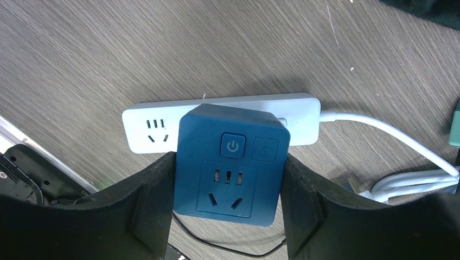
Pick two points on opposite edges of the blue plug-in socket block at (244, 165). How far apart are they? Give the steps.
Real span ≈ 5.7 cm
Opposite edges: (176, 156), (283, 171)
Apparent span = √((283 − 176)² + (171 − 156)²) = 108 px
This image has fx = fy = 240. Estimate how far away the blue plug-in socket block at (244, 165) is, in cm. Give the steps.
Depth = focal length × real span / apparent span = 240 × 5.7 / 108 = 12.7 cm
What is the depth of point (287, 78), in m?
0.216
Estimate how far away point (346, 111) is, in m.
0.226
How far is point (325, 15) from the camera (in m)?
0.196
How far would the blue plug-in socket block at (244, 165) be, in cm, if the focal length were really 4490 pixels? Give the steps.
Depth = focal length × real span / apparent span = 4490 × 5.7 / 108 = 237.0 cm
